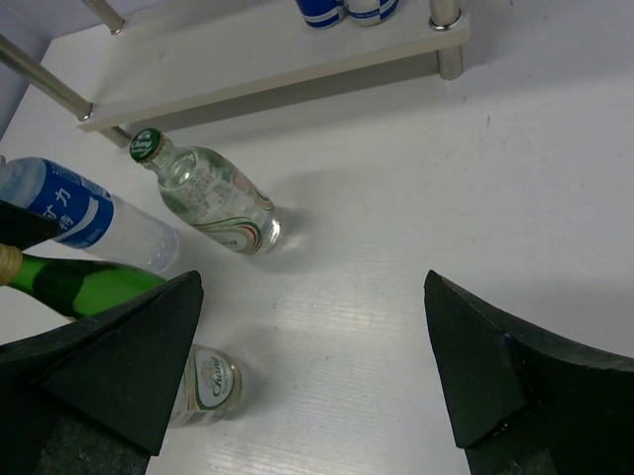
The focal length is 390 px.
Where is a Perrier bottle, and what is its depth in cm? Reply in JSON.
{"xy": [77, 289], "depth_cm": 29.1}
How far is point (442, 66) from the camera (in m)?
0.39
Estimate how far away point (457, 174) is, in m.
0.36
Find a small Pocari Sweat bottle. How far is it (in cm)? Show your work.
Pixel: (102, 225)
Opposite edges: (68, 244), (99, 186)
Size in the image = √((99 - 68)² + (244 - 186)²) = 66 px
Physical size ≈ 6.0 cm
Distance from the camera = focal length × physical size / size in the image = 390 × 6.0 / 66 = 35.5 cm
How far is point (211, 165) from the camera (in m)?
0.31
